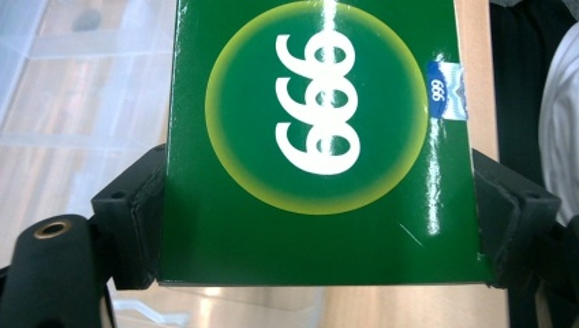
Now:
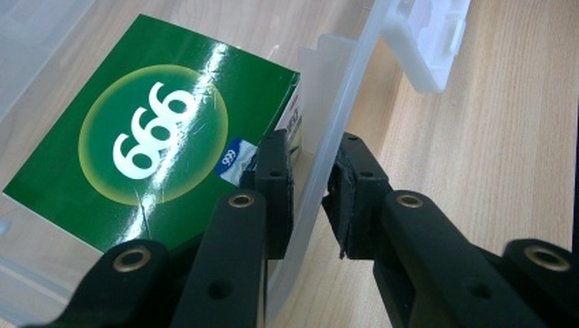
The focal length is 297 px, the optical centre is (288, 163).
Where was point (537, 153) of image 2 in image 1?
hidden
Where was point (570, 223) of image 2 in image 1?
hidden
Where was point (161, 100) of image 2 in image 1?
moved
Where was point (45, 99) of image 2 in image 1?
hidden
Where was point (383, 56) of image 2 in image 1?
hidden
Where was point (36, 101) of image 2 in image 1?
hidden
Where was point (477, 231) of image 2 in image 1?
hidden
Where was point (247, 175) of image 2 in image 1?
on the gripper
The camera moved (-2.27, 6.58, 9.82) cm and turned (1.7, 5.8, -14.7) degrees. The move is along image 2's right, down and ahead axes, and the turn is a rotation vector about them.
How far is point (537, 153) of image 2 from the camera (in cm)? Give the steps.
Same point in image 1: hidden, so can't triangulate
Depth by eye ≈ 17.8 cm
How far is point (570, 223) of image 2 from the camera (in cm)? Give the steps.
Same point in image 1: hidden, so can't triangulate
Depth by eye ≈ 16.5 cm
